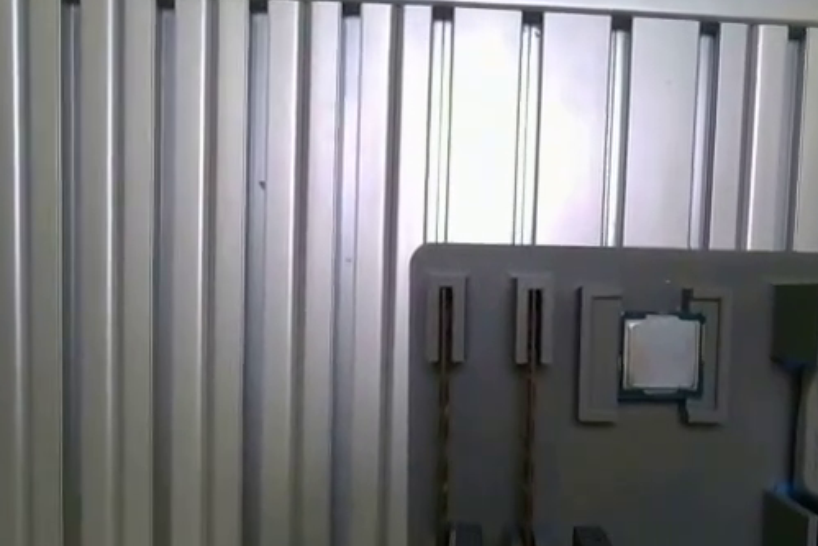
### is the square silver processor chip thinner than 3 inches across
Yep.

